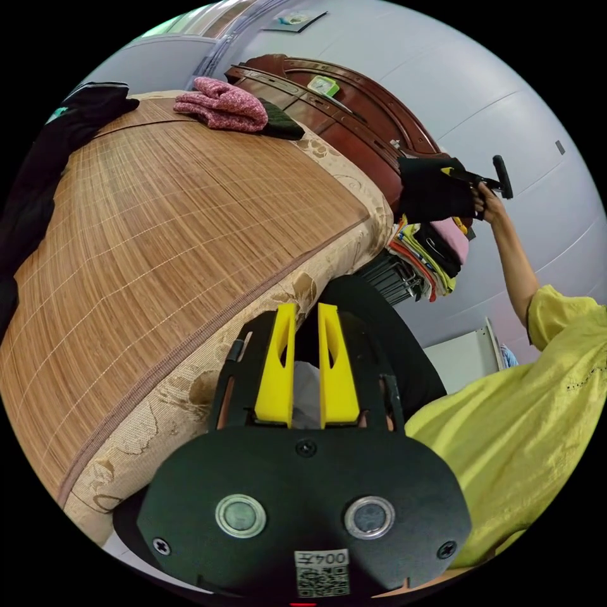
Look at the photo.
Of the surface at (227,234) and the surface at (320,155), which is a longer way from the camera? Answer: the surface at (320,155)
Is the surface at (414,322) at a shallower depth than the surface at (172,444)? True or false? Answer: false
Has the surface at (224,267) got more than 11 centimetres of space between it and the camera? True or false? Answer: true
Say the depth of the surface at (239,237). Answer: around 24.0 centimetres
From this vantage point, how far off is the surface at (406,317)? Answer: around 119.4 centimetres
